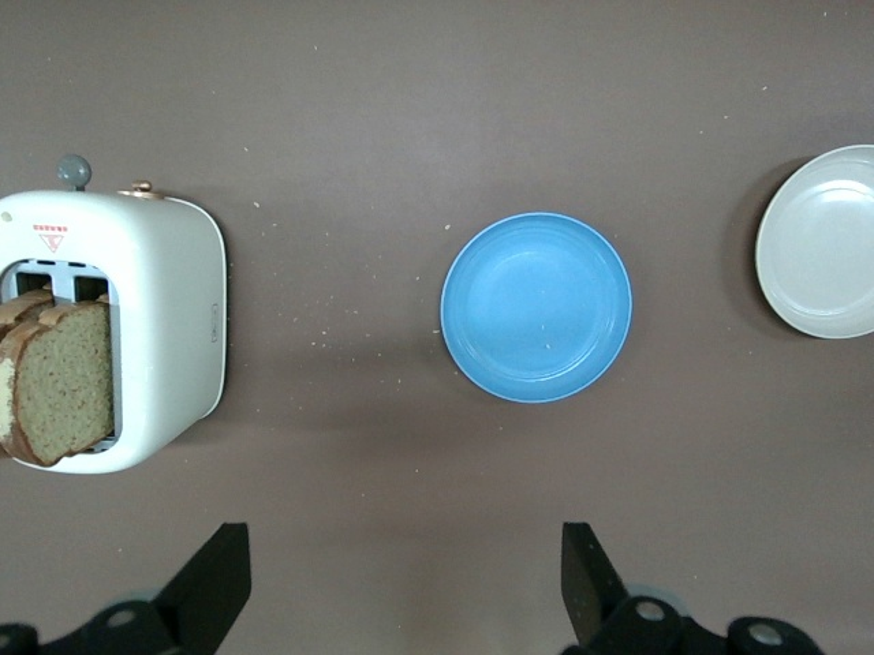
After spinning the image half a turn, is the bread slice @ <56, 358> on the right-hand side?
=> yes
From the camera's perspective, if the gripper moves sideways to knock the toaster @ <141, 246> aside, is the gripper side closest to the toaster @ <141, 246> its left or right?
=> left
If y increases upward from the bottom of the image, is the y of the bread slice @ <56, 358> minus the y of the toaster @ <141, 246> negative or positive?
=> negative
